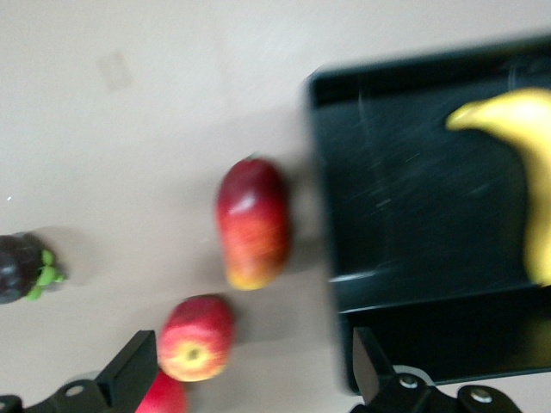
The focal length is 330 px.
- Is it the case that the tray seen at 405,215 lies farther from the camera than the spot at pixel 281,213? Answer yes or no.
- Yes
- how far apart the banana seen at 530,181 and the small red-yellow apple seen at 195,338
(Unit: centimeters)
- About 34.2cm.
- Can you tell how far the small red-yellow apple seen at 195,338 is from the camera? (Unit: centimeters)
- Estimated at 29.2cm.
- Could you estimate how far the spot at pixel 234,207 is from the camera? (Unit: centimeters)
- About 26.3cm.
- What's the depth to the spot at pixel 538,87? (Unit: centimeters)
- About 29.2cm.
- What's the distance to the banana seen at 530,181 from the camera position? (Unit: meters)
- Somewhere near 0.312m.
